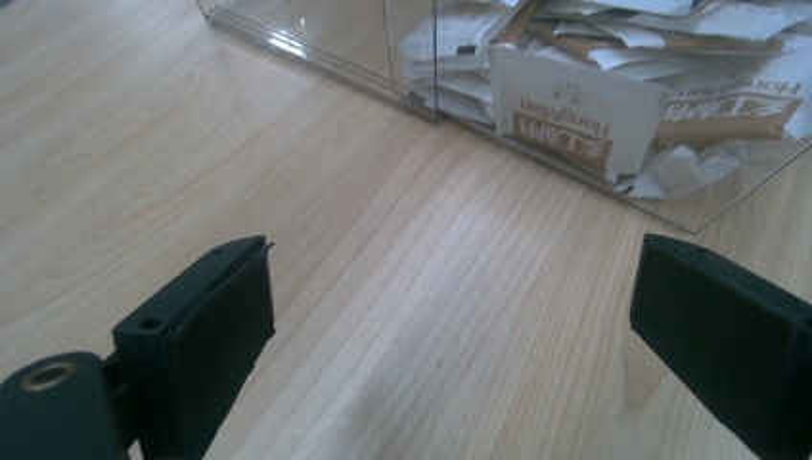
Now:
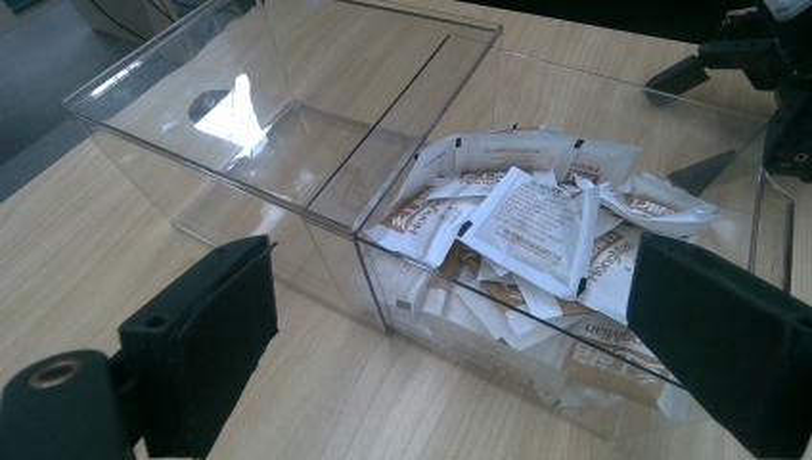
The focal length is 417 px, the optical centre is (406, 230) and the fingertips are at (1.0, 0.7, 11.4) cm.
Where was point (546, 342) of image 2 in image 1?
[640, 82]
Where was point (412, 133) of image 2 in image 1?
out of view
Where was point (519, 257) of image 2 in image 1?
out of view
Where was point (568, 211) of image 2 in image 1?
out of view
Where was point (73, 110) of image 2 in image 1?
out of view
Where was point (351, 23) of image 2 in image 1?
out of view
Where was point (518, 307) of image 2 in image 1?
[604, 48]
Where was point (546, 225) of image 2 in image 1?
out of view
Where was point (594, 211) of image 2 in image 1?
out of view
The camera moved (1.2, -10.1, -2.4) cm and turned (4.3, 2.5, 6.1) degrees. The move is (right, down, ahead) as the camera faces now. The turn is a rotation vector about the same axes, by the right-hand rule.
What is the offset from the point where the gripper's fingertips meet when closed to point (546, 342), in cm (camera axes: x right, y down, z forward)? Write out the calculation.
In image 1: (640, 82)
Lens distortion: small
With the camera's turn undone = (640, 82) rotated by (-4.3, -2.5, -6.1) degrees = (597, 97)
Shift in y = 97 - 342 = -245 px
Pixels from centre = 97 - 230 = -133 px
Depth = (focal length * move down - pixels from centre * move ahead) / shift = (417 * (-10.1) - (-133) * (-2.4)) / (-245) = (-4211.7 - 319.2) / (-245) = -4530.9 / (-245) = 18.5 cm
Right of the camera = (x - centre x) * depth / focal length = (546 - 406) * 18.5 / 417 = 6.2 cm
Down from the camera = (y - centre y) * depth / focal length = (342 - 230) * 18.5 / 417 = 5.0 cm
Offset = (right, down, depth) - fingertips = (6.2, 5.0, 18.5) - (1.0, 0.7, 11.4) = (5.2, 4.3, 7.1) cm
Is that point where the fingertips would close? no
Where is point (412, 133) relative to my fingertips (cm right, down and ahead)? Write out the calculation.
In image 1: out of view, so can't triangulate
Depth ~ 19.6 cm
Right of the camera = (x - centre x) * depth / focal length = (412 - 406) * 19.6 / 417 = 0.3 cm
Down from the camera = (y - centre y) * depth / focal length = (133 - 230) * 19.6 / 417 = -4.6 cm
Offset = (right, down, depth) - fingertips = (0.3, -4.6, 19.6) - (1.0, 0.7, 11.4) = (-0.7, -5.3, 8.2) cm
Is that point where the fingertips would close? no
